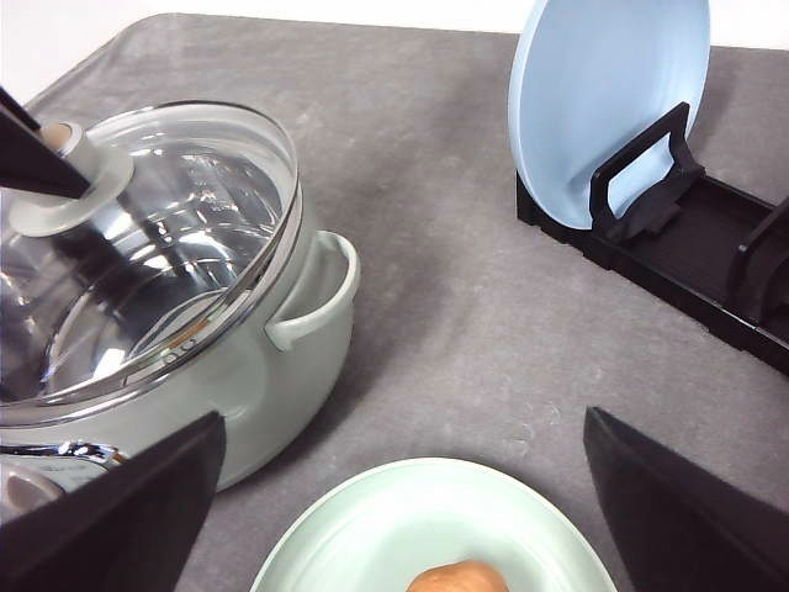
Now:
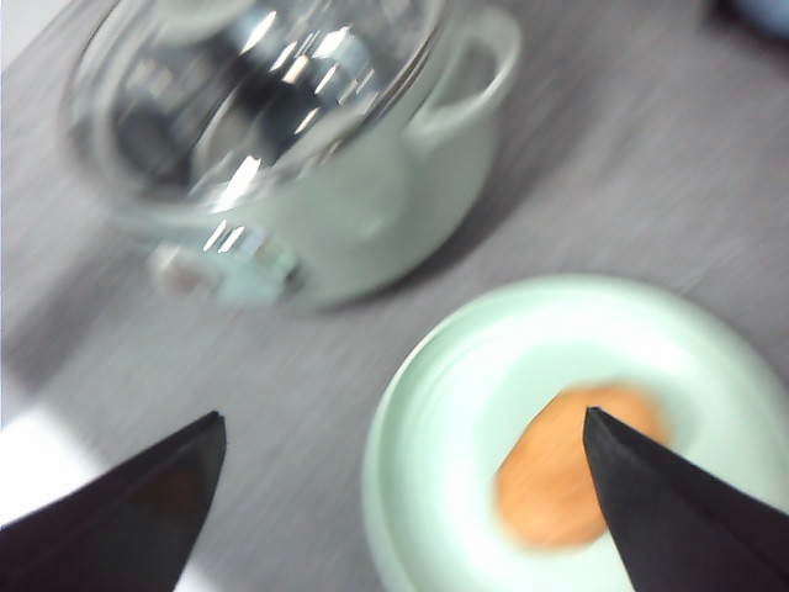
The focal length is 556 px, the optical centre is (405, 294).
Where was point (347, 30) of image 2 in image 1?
[211, 227]
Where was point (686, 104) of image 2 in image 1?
[506, 289]
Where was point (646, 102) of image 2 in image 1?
[476, 288]
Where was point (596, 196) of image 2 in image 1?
[441, 372]
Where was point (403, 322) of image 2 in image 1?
[268, 507]
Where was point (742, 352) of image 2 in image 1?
[570, 513]
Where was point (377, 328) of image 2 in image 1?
[242, 516]
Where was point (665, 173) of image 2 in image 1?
[495, 350]
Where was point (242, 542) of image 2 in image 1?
out of view
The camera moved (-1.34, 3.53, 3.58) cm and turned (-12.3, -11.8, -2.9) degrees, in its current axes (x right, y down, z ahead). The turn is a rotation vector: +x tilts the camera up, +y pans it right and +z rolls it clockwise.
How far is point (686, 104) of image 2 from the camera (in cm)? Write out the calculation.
In image 1: (506, 289)
Lens distortion: small
Without the rotation = (506, 289) rotated by (12.3, 11.8, 2.9) degrees = (639, 172)
Parallax in y = 172 − 104 = 68 px
Pixels from centre = 172 − 294 = -122 px
Depth = (focal length × move down − pixels from centre × move ahead) / parallax = (556 × 3.53 − (-122) × 3.58) / 68 = (1962.68 − (-436.76)) / 68 = 2399.44 / 68 = 35.3 cm
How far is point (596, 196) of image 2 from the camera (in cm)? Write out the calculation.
In image 1: (441, 372)
Lens distortion: small
Without the rotation = (441, 372) rotated by (12.3, 11.8, 2.9) degrees = (558, 257)
Parallax in y = 257 − 196 = 61 px
Pixels from centre = 257 − 294 = -37 px
Depth = (focal length × move down − pixels from centre × move ahead) / parallax = (556 × 3.53 − (-37) × 3.58) / 61 = (1962.68 − (-132.46)) / 61 = 2095.14 / 61 = 34.3 cm
